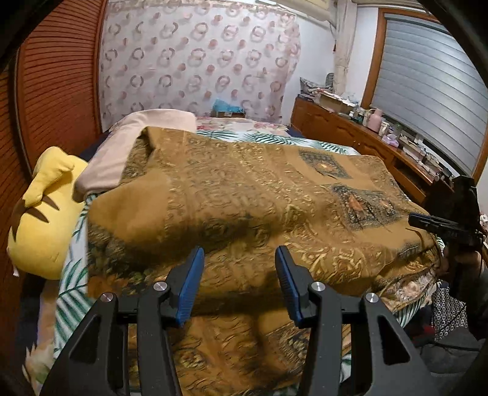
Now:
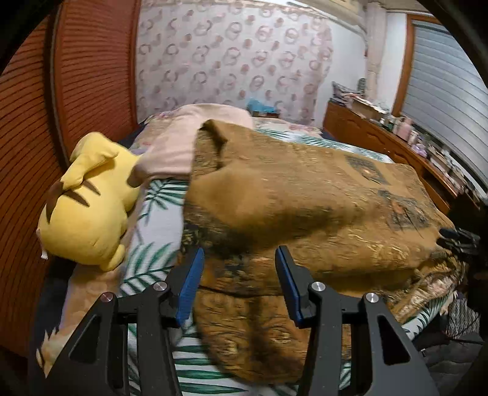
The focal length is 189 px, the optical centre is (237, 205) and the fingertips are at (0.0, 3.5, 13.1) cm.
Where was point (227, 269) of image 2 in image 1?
[129, 288]
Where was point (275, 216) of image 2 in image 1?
[173, 229]
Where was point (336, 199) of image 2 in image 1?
[264, 203]
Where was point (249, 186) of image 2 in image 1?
[147, 199]
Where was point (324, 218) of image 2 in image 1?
[245, 227]
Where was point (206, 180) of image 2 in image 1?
[105, 196]
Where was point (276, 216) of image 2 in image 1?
[175, 229]
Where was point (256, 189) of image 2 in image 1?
[156, 201]
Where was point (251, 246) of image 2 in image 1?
[156, 263]
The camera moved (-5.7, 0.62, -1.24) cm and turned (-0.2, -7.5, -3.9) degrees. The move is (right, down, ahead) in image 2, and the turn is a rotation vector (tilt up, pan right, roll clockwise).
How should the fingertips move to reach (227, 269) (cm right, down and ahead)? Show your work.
Same point in image 1: (129, 288)
Lens distortion: too large to triangulate
Depth by eye ≈ 13.0 cm
Right of the camera ≈ -0.8 cm
Down from the camera ≈ 4.7 cm
From the fingertips = (right, down, depth) - fingertips = (-0.8, 4.7, 13.0) - (0.0, 3.5, 13.1) = (-0.8, 1.2, -0.1) cm
Between the fingers? maybe
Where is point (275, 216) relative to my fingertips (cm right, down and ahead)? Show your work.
Same point in image 1: (173, 229)
Lens distortion: small
Corrected for the turn = (173, 229) rotated by (0.2, 7.5, 3.9) degrees = (198, 224)
Disparity in x = 198 - 275 = -77 px
Pixels from centre = 198 - 237 = -39 px
Depth = (focal length × move right - pixels from centre × move ahead) / disparity = (189 × (-5.7) - (-39) × (-1.24)) / (-77) = (-1077.3 - 48.36) / (-77) = -1125.66 / (-77) = 14.6 cm
Right of the camera = (x - centre x) × depth / focal length = (275 - 237) × 14.6 / 189 = 2.9 cm
Down from the camera = (y - centre y) × depth / focal length = (216 - 205) × 14.6 / 189 = 0.8 cm
From the fingertips = (right, down, depth) - fingertips = (2.9, 0.8, 14.6) - (0.0, 3.5, 13.1) = (2.9, -2.7, 1.5) cm
Between the fingers? no
